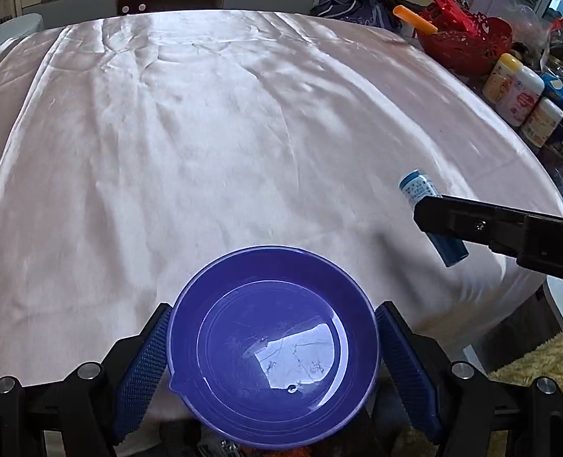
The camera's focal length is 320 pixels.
**Question:** How far back from the lens is the spot at x=100, y=249 in millimetres? Use a full sentence.
**Answer:** Relative to the camera, the spot at x=100, y=249 sits at a depth of 157 millimetres.

**Question:** Say the depth of the spot at x=313, y=218. Measure in millimetres. Use a full sentence.
**Answer:** The estimated depth of the spot at x=313, y=218 from the camera is 203 millimetres.

**Question:** How far is the spot at x=20, y=242 to the spot at x=289, y=154 in millimetres? Reply in plain English.
**Answer:** Straight-line distance, the spot at x=20, y=242 to the spot at x=289, y=154: 198 millimetres.

**Question:** How far does the camera sit from the spot at x=273, y=103 in millimetres? Use a full sentence.
**Answer:** In this image, the depth of the spot at x=273, y=103 is roughly 276 millimetres.

**Question:** Quick one: depth of the spot at x=20, y=242 in millimetres? Use a full sentence.
**Answer:** From the viewpoint of this photo, the spot at x=20, y=242 is 143 millimetres away.

**Question:** what is distance between the spot at x=273, y=103 and the spot at x=224, y=27
Measure in millimetres. Use a full sentence.
**Answer:** The Euclidean distance from the spot at x=273, y=103 to the spot at x=224, y=27 measures 214 millimetres.

**Question:** Verify: the spot at x=224, y=27 has smaller depth from the camera than the spot at x=289, y=154. Write 1 for yes and 0 for no.
**Answer:** 0

